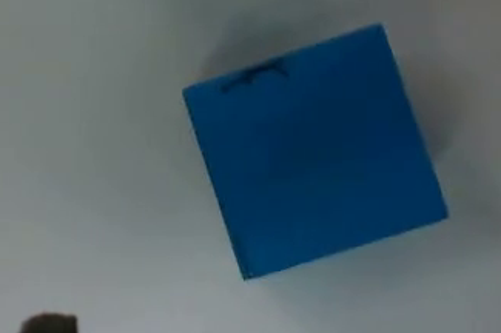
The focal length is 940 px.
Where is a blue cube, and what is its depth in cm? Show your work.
Location: (321, 168)
Edge pixels: (213, 186), (415, 120)
Apparent size = √((415 − 213)² + (186 − 120)²) = 213 px
Real size ≈ 4.9 cm
Distance = focal length × real size ÷ apparent size = 940 × 4.9 ÷ 213 = 21.6 cm
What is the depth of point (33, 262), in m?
0.27
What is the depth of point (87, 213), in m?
0.27
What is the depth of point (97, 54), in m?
0.27
